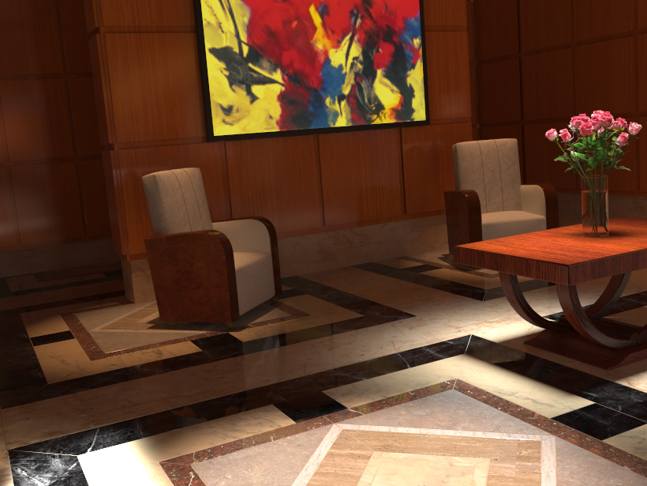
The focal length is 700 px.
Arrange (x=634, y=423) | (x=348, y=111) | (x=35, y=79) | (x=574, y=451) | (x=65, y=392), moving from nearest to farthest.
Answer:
(x=574, y=451), (x=634, y=423), (x=65, y=392), (x=348, y=111), (x=35, y=79)

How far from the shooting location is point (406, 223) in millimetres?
6153

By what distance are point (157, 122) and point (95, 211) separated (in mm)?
2322

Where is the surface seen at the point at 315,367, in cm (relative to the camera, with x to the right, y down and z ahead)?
(-4, 61, 342)

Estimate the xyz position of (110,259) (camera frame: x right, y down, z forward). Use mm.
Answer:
(-2187, 169, 7155)

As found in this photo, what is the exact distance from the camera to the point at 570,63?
7683mm

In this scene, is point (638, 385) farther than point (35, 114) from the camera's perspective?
No

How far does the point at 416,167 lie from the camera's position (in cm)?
610

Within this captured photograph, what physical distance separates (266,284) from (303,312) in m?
0.33

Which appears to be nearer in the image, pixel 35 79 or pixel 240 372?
pixel 240 372

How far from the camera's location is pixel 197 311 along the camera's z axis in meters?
4.28

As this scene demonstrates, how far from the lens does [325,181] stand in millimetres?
5697

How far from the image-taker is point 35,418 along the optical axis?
9.98ft

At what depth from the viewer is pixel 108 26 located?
15.8 feet

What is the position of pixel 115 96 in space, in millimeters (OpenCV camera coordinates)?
(-1454, -1021, 4866)

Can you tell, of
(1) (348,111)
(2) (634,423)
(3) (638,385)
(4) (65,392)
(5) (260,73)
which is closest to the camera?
(2) (634,423)

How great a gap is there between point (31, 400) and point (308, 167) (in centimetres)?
297

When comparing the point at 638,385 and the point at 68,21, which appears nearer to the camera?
the point at 638,385

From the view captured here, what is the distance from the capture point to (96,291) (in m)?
5.70

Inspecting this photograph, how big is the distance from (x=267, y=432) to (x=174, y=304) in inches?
70.9

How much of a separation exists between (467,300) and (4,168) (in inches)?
180

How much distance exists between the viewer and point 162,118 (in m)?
5.04

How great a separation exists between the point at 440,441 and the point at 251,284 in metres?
2.14
